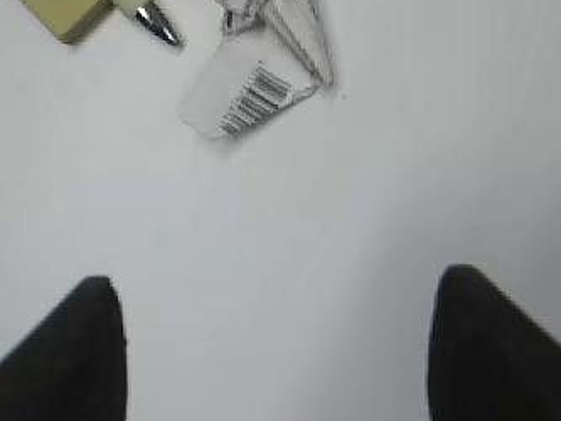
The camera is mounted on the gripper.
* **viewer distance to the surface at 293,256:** 279 mm
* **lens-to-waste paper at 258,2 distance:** 262 mm
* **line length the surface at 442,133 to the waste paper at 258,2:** 75 mm
